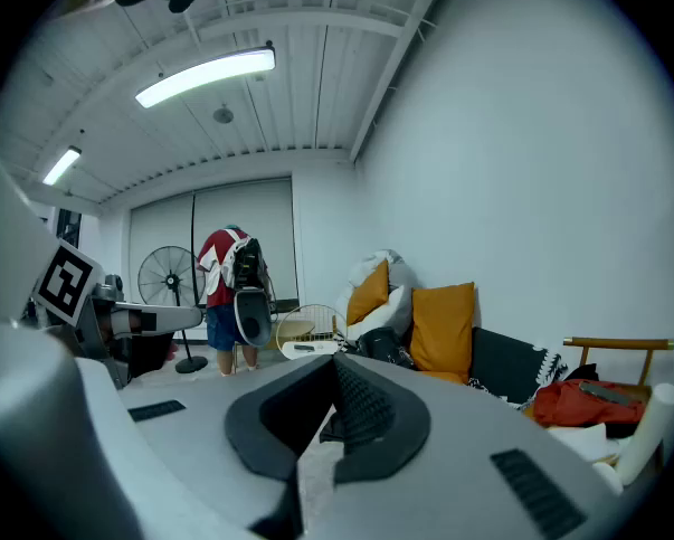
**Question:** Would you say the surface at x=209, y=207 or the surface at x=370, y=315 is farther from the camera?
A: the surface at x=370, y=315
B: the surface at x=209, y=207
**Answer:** B: the surface at x=209, y=207

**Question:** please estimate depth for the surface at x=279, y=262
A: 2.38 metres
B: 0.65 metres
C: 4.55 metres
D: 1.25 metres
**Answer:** A: 2.38 metres

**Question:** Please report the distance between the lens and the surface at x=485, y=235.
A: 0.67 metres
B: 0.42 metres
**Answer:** A: 0.67 metres

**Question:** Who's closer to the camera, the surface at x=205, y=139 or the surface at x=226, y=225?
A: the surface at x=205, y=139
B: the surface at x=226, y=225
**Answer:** A: the surface at x=205, y=139

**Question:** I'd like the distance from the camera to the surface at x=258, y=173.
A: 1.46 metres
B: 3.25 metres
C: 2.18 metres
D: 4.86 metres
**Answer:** C: 2.18 metres

